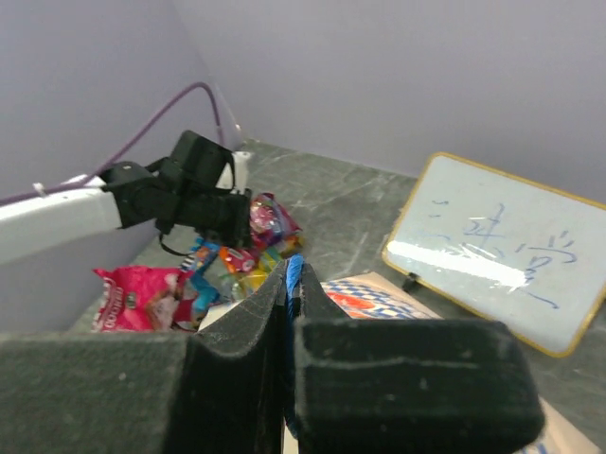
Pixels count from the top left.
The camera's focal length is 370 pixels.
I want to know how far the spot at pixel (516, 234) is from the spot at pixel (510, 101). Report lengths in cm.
20.3 cm
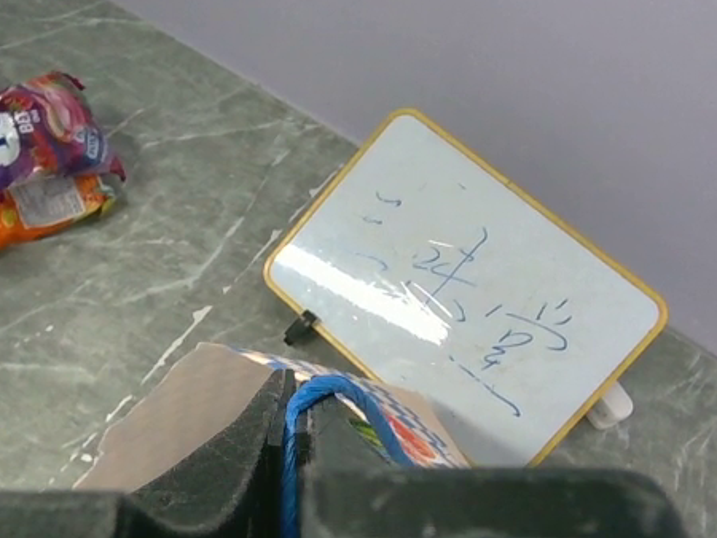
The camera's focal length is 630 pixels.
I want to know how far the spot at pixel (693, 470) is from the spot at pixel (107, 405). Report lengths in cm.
54.4 cm
